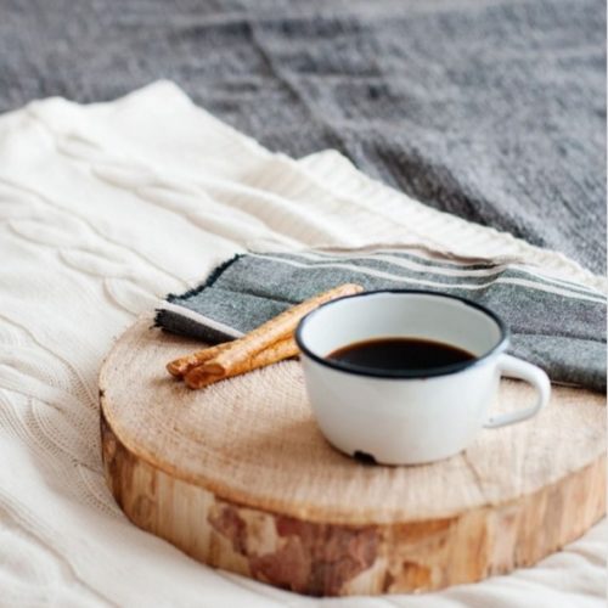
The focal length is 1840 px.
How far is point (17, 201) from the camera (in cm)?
115.1
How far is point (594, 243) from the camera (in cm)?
108.5
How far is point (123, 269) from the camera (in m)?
1.044
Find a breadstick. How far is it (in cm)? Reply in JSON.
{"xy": [270, 333], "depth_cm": 85.4}
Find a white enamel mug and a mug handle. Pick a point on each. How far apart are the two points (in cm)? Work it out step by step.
White enamel mug: pixel (410, 393), depth ≈ 75.0 cm
Mug handle: pixel (529, 377), depth ≈ 77.6 cm
Difference in the image plane ≈ 5.2 cm
Depth difference = 77.6 − 75.0 = 2.6 cm
Distance = √(difference in the image plane² + depth difference²) = √(5.2² + 2.6²) = 5.8 cm
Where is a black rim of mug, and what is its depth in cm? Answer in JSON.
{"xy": [406, 372], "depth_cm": 75.0}
